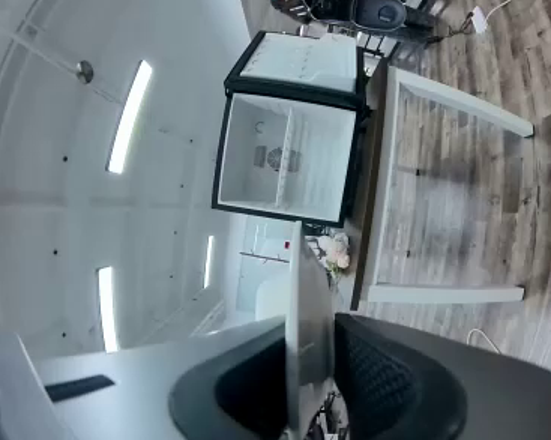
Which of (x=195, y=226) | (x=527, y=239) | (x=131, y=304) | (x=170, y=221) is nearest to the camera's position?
(x=527, y=239)

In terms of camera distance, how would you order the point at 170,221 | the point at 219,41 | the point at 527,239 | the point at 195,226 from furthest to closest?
the point at 195,226 → the point at 170,221 → the point at 219,41 → the point at 527,239

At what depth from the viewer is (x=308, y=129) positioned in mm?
901

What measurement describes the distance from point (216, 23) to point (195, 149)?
254.5 centimetres

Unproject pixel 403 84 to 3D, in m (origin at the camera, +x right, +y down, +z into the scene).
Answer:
(0.401, -0.450, 0.591)

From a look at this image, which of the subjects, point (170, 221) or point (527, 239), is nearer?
point (527, 239)

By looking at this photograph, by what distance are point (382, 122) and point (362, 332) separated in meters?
0.66

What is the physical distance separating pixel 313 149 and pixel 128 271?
413.4 cm

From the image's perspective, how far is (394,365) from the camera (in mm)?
62

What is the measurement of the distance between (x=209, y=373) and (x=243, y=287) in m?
5.50

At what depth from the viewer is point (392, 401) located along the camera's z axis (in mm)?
61

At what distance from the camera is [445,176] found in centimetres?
125.1

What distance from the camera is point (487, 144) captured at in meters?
0.84

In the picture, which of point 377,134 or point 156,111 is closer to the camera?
point 377,134

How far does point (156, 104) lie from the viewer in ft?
10.94

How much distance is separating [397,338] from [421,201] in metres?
1.88

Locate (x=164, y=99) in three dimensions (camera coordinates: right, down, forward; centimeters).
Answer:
(-190.8, -192.3, 344.4)

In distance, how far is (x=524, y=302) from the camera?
545 millimetres

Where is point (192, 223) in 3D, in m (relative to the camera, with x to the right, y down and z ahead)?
(-1.917, 0.077, 5.326)

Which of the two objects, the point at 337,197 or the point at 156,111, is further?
the point at 156,111

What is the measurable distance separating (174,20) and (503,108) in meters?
3.96

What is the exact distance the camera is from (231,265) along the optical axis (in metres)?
5.38

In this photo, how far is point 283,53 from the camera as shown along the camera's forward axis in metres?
0.73
